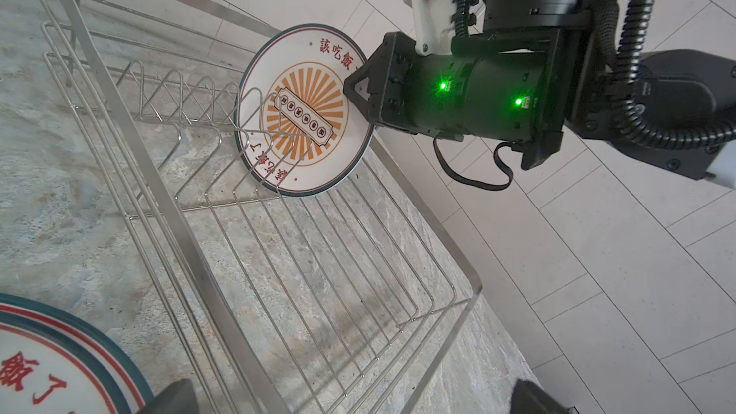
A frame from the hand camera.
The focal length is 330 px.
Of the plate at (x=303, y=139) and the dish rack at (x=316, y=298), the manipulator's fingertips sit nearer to the dish rack.
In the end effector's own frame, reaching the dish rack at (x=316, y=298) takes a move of 3.4 cm left, 15.5 cm down and 22.0 cm forward.
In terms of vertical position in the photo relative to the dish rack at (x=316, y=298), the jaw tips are further down.
